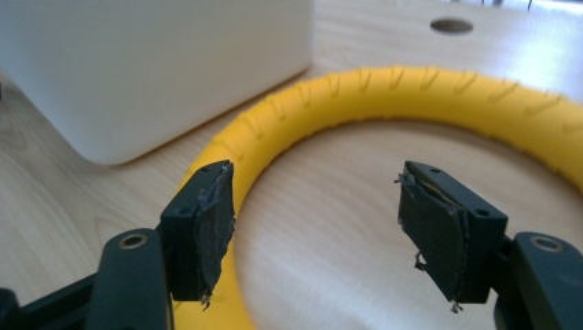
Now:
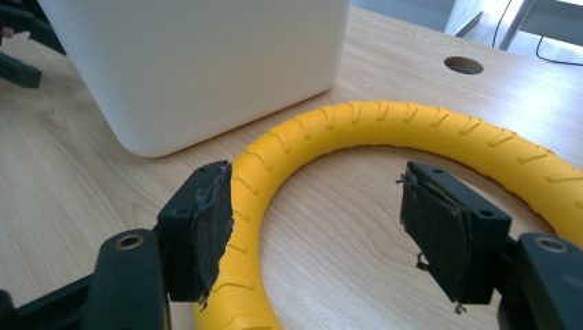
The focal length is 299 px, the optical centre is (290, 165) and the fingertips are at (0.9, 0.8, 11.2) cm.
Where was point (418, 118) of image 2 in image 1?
[405, 83]
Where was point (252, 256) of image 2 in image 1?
[230, 259]
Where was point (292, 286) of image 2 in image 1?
[278, 290]
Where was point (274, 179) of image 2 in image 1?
[247, 169]
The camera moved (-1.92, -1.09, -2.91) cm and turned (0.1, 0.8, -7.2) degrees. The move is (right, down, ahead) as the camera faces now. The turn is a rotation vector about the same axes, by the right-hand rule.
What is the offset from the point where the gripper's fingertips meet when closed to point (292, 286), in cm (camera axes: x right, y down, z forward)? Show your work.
Same point in image 1: (278, 290)
Lens distortion: small
With the camera's turn undone = (278, 290) rotated by (-0.1, -0.8, 7.2) degrees = (258, 288)
Parallax in x = 258 - 292 = -34 px
Pixels from centre = 258 - 290 = -32 px
Depth = (focal length * move right - pixels from centre * move ahead) / parallax = (299 * (-1.92) - (-32) * (-2.91)) / (-34) = (-574.08 - 93.12) / (-34) = -667.2 / (-34) = 19.6 cm
Right of the camera = (x - centre x) * depth / focal length = (292 - 290) * 19.6 / 299 = 0.1 cm
Down from the camera = (y - centre y) * depth / focal length = (286 - 165) * 19.6 / 299 = 7.9 cm
From the fingertips = (right, down, depth) - fingertips = (0.1, 7.9, 19.6) - (0.9, 0.8, 11.2) = (-0.8, 7.1, 8.4) cm
Between the fingers? no
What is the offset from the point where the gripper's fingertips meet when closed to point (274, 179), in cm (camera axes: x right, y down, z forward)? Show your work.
Same point in image 1: (247, 169)
Lens distortion: small
With the camera's turn undone = (247, 169) rotated by (-0.1, -0.8, 7.2) degrees = (243, 164)
Parallax in x = 243 - 274 = -31 px
Pixels from centre = 243 - 290 = -47 px
Depth = (focal length * move right - pixels from centre * move ahead) / parallax = (299 * (-1.92) - (-47) * (-2.91)) / (-31) = (-574.08 - 136.77) / (-31) = -710.85 / (-31) = 22.9 cm
Right of the camera = (x - centre x) * depth / focal length = (274 - 290) * 22.9 / 299 = -1.2 cm
Down from the camera = (y - centre y) * depth / focal length = (179 - 165) * 22.9 / 299 = 1.1 cm
From the fingertips = (right, down, depth) - fingertips = (-1.2, 1.1, 22.9) - (0.9, 0.8, 11.2) = (-2.1, 0.3, 11.7) cm
Between the fingers? no
